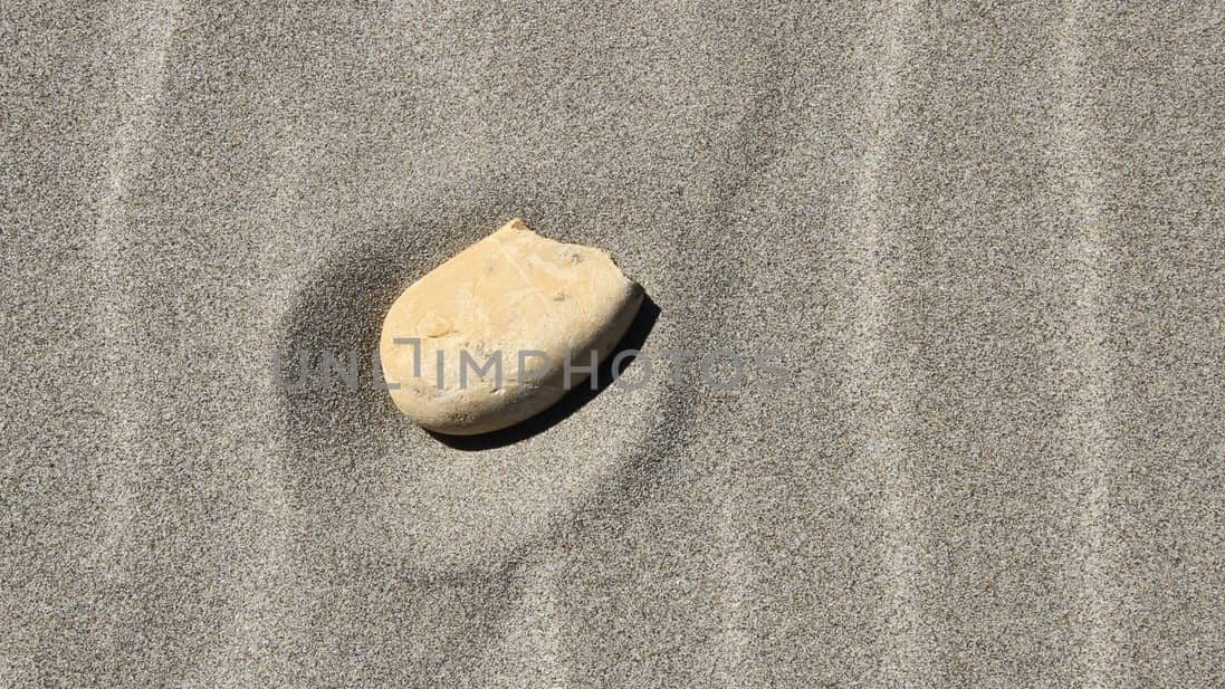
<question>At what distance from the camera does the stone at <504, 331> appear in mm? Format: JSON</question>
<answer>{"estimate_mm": 390}</answer>
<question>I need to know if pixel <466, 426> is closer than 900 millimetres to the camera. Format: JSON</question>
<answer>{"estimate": true}</answer>
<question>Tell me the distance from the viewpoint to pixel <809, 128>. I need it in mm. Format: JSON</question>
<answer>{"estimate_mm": 407}</answer>
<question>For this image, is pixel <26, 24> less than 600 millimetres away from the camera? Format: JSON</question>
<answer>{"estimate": true}</answer>
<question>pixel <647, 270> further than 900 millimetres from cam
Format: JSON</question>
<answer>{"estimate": false}</answer>
